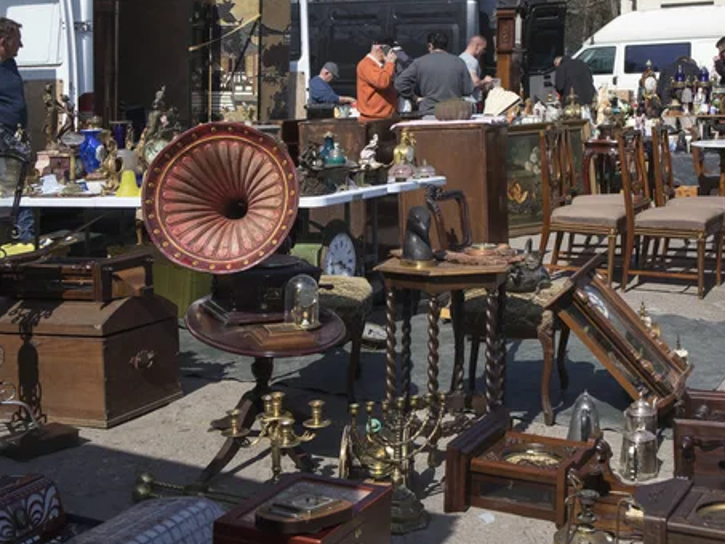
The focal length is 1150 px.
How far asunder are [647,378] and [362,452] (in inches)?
57.8

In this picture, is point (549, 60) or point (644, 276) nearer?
point (644, 276)

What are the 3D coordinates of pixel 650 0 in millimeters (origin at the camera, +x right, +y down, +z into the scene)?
(5416, -5100, 21585)

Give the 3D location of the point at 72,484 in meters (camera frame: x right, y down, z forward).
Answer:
(-1.15, 0.84, 4.59)

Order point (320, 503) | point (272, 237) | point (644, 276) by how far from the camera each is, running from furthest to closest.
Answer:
point (644, 276), point (272, 237), point (320, 503)

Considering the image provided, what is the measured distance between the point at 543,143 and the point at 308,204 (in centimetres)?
299

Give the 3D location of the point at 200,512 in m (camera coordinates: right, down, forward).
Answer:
(-0.45, 0.67, 3.24)

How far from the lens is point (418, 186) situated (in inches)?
282

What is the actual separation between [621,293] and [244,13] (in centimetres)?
441

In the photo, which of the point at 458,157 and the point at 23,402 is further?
the point at 458,157

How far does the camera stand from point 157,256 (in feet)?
23.3

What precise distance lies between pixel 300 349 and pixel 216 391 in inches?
66.5

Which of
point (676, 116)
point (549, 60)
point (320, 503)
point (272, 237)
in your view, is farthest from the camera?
point (549, 60)

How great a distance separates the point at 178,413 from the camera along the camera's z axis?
546 centimetres

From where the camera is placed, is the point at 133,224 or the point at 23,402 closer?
the point at 23,402

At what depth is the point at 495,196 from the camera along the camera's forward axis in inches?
314

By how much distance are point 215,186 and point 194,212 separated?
0.43ft

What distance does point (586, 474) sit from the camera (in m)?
4.08

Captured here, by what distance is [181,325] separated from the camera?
23.7ft

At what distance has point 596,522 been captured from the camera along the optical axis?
157 inches

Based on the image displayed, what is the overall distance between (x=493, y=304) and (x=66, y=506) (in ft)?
6.18

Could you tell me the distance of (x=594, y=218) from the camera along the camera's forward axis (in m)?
7.90

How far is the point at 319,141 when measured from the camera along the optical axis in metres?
7.42
